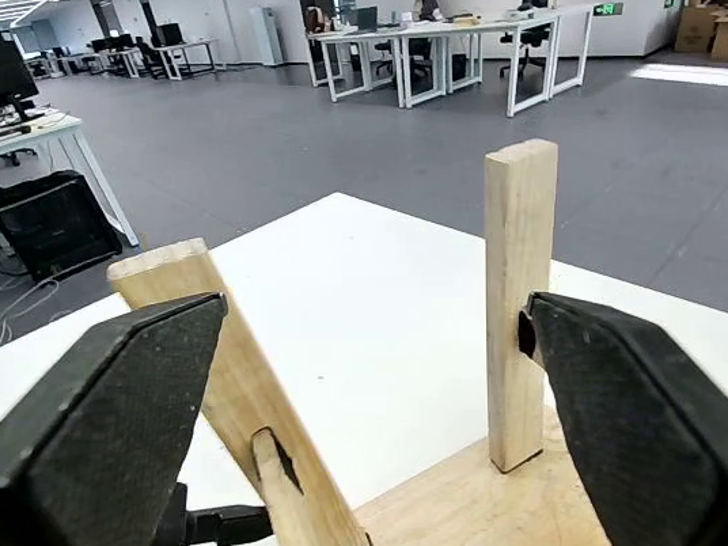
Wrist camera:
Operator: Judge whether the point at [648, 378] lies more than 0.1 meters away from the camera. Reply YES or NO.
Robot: NO.
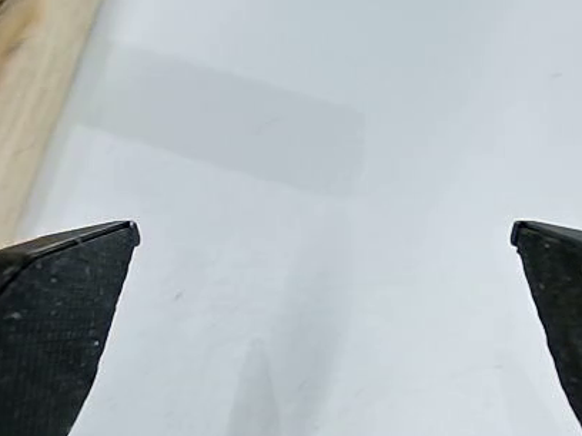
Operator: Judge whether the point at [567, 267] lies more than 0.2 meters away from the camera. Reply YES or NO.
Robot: NO.
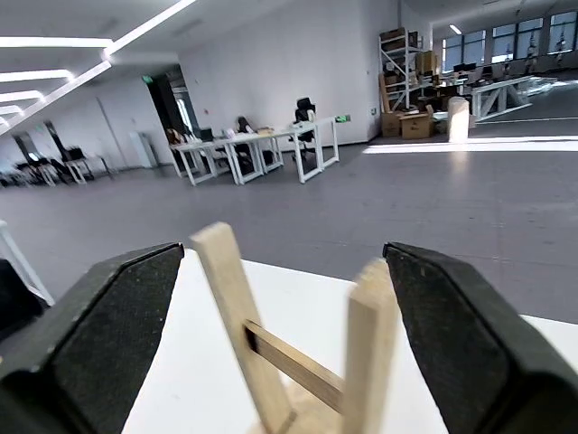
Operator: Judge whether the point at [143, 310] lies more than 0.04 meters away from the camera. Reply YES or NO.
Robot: YES.
